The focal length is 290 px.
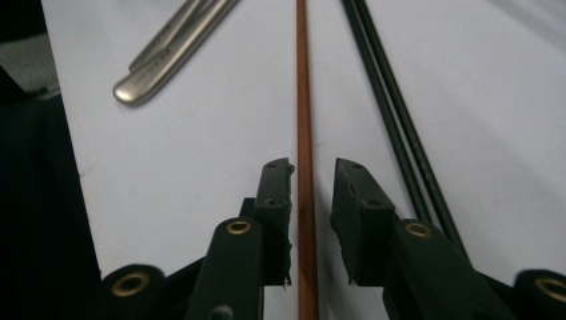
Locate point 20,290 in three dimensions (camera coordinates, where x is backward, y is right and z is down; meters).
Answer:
(-0.177, -0.161, 0.080)

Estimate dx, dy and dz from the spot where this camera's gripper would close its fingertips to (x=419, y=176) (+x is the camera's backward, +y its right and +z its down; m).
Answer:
(-0.006, 0.047, 0.000)

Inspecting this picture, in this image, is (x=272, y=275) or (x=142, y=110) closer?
(x=272, y=275)

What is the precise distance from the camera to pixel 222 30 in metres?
0.175

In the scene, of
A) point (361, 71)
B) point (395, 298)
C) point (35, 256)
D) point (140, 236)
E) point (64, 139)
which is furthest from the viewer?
point (64, 139)

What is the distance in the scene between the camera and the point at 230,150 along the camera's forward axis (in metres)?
0.137

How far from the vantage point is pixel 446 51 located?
145mm

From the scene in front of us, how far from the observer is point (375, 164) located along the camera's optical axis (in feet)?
0.406

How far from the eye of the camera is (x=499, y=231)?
10.6 cm

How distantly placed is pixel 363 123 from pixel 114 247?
0.123 meters

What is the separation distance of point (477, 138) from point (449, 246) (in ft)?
0.271

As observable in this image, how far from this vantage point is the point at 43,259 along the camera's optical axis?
0.606 feet

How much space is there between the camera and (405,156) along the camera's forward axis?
0.121m

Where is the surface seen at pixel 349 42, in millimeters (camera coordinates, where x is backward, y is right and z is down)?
(-156, 36, -64)

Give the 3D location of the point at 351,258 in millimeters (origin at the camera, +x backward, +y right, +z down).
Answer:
(-76, 18, 26)

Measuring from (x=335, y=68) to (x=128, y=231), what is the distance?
0.125 metres

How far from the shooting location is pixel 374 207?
6.9 centimetres

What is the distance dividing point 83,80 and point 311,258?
0.167 meters

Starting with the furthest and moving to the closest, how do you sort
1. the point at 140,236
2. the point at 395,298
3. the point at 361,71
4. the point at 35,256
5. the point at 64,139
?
the point at 64,139 → the point at 35,256 → the point at 361,71 → the point at 140,236 → the point at 395,298

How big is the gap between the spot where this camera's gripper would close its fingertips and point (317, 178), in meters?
0.014

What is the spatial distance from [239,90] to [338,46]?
0.058m

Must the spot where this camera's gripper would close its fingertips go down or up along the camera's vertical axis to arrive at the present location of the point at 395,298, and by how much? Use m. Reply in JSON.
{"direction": "down", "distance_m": 0.025}

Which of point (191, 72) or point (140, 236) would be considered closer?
point (140, 236)

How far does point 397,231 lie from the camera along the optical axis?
6.6 cm

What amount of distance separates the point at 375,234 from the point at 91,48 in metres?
0.204

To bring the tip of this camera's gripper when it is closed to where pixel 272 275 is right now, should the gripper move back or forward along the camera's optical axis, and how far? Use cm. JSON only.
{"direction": "back", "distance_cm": 3.7}

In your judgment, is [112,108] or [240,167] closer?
[240,167]
